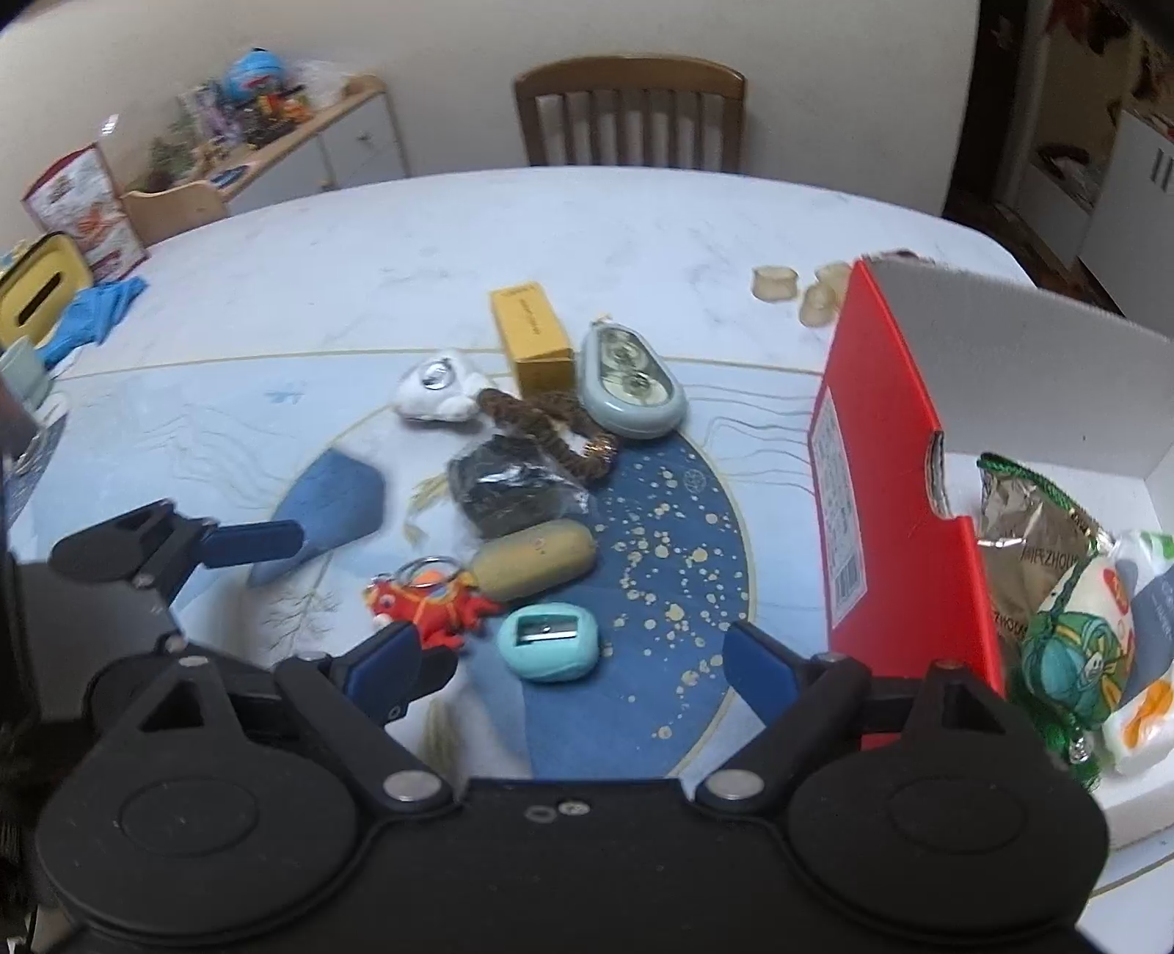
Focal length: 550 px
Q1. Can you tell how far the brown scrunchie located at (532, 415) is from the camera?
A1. I'd say 0.234 meters.

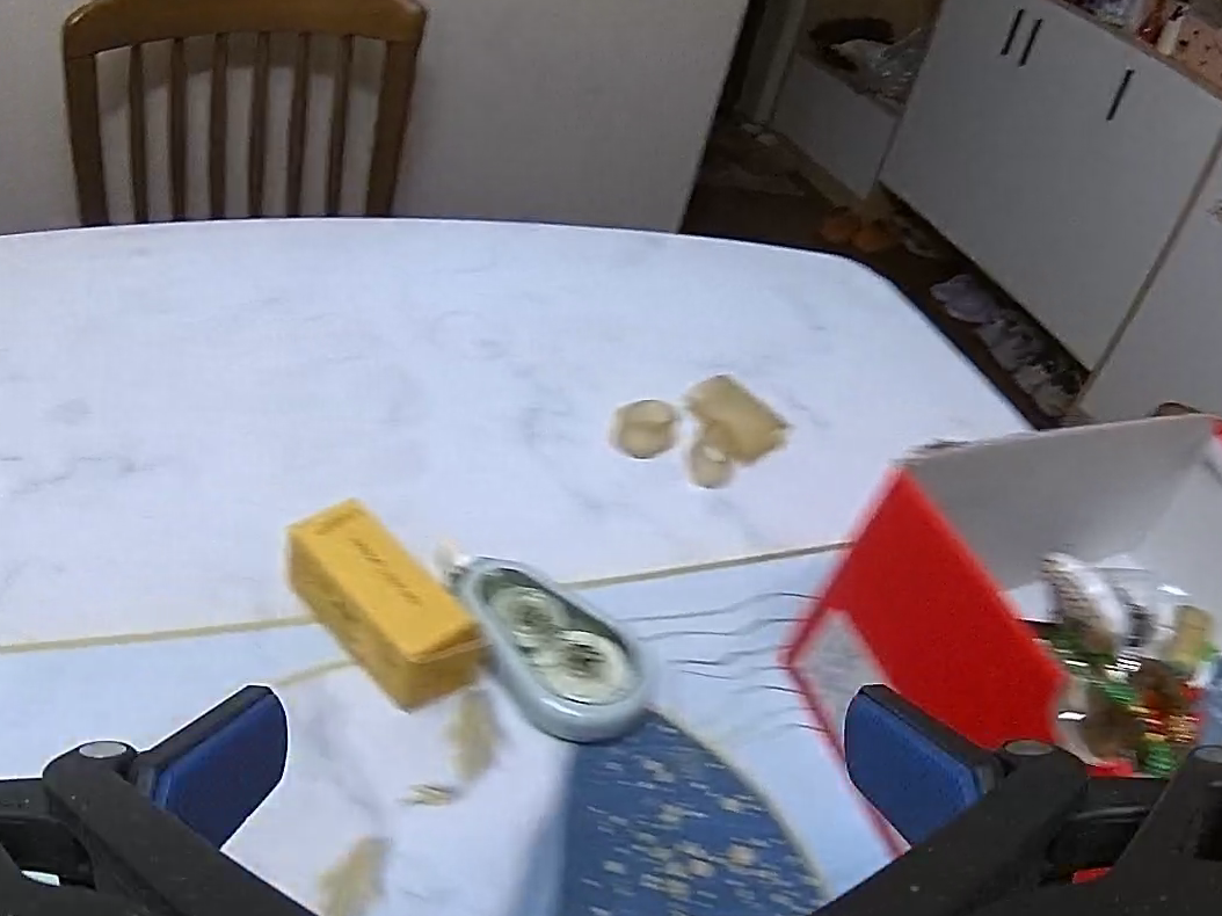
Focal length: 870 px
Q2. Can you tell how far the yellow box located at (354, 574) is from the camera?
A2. I'd say 0.295 meters.

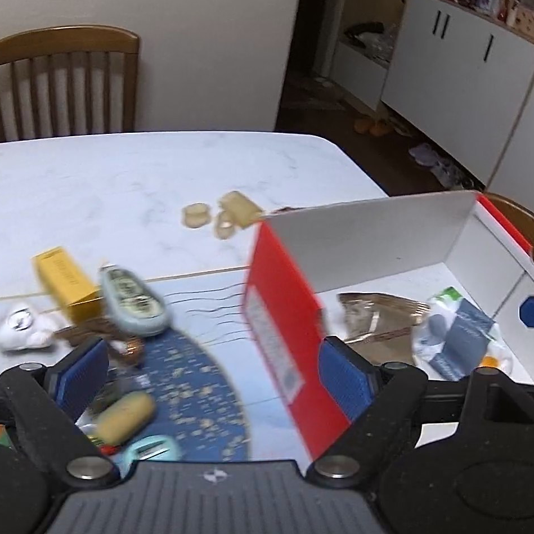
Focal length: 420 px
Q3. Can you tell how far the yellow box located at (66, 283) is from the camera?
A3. I'd say 0.353 meters.

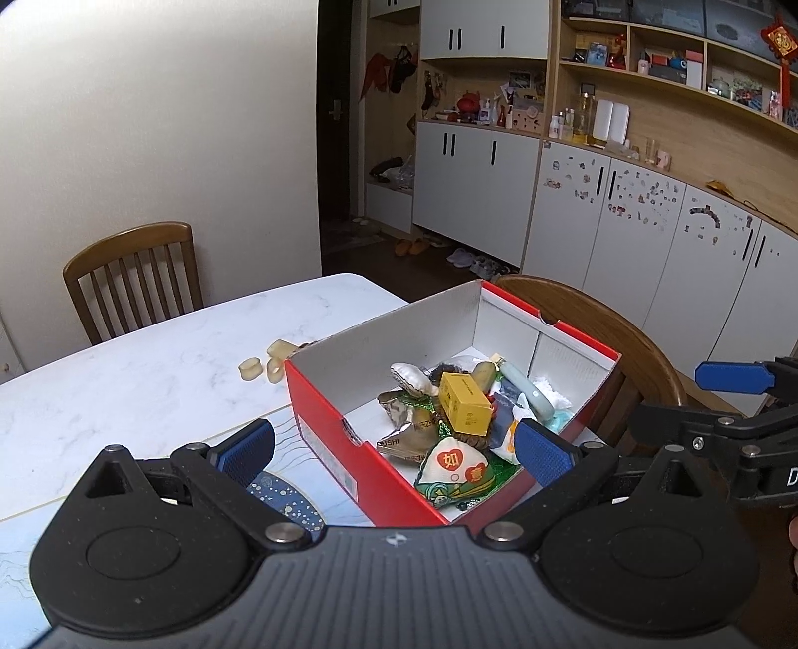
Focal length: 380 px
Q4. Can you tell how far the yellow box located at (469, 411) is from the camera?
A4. I'd say 0.325 meters.

